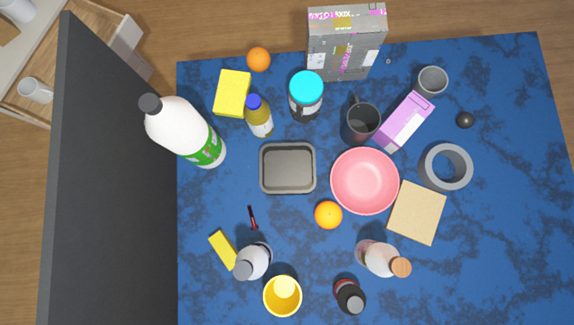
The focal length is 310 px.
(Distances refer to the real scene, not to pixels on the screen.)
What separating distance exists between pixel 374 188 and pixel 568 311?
47.9 cm

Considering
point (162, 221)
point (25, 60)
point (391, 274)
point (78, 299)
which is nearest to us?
point (391, 274)

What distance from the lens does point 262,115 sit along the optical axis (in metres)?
0.624

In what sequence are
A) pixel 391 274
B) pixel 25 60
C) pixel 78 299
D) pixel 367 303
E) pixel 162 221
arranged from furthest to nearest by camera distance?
pixel 25 60, pixel 162 221, pixel 367 303, pixel 78 299, pixel 391 274

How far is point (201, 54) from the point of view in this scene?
1.761 m

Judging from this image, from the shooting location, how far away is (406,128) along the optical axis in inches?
26.41

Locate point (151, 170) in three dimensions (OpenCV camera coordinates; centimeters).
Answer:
(-40.0, 2.3, 90.7)

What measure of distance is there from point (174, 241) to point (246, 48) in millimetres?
1179

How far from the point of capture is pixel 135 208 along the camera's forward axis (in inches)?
31.40

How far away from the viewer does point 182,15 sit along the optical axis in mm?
1813

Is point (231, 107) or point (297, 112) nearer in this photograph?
point (297, 112)

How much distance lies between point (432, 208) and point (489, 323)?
26.8cm

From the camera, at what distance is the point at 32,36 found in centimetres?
108.5

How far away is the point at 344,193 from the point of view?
715 millimetres

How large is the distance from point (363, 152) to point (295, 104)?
20.0 cm

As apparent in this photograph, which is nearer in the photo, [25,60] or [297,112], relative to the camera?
[297,112]

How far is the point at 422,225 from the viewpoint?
2.247ft

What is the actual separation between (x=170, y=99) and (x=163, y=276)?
0.649 meters

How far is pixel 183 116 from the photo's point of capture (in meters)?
0.502

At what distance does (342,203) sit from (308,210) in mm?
81

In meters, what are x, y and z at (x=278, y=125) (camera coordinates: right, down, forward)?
(-0.021, -0.091, 0.761)

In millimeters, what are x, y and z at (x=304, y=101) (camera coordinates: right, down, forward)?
(37, -124, 628)
